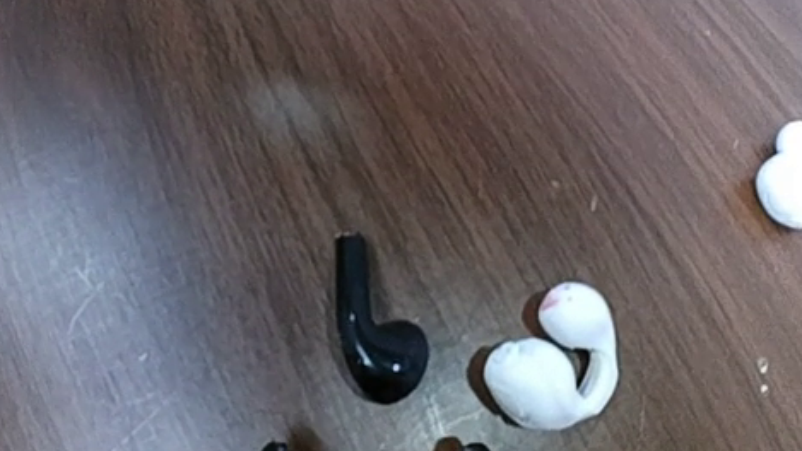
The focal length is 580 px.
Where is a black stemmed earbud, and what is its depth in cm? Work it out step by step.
Position in the image: (375, 330)
Edges: (335, 266), (411, 392)
Apparent span = √((411 − 335)² + (392 − 266)²) = 147 px
Actual span ≈ 2.8 cm
Distance from the camera = focal length × actual span / apparent span = 580 × 2.8 / 147 = 11.0 cm
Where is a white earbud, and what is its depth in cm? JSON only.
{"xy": [548, 359], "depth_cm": 9.1}
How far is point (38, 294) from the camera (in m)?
0.104
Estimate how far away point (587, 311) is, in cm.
9.8
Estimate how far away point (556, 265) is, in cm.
11.2
